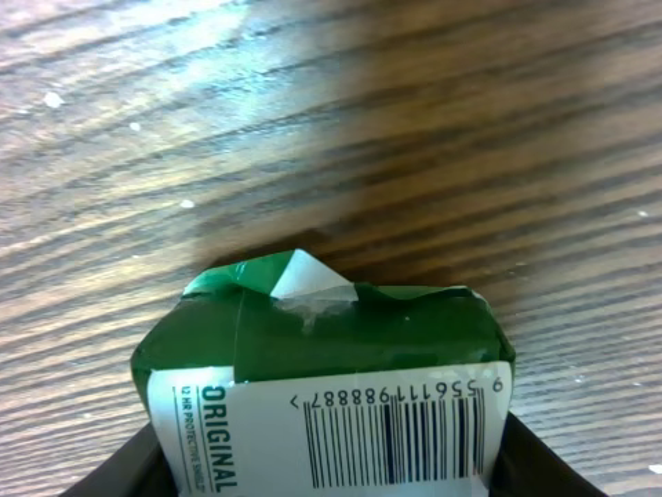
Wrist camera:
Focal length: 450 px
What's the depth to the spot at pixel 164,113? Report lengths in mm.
~72mm
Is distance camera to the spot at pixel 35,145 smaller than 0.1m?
yes
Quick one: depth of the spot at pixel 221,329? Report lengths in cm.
~7.0cm
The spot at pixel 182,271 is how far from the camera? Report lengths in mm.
~86mm
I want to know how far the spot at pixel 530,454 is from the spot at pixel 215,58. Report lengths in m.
~0.074m
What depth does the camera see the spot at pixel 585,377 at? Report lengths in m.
~0.093m
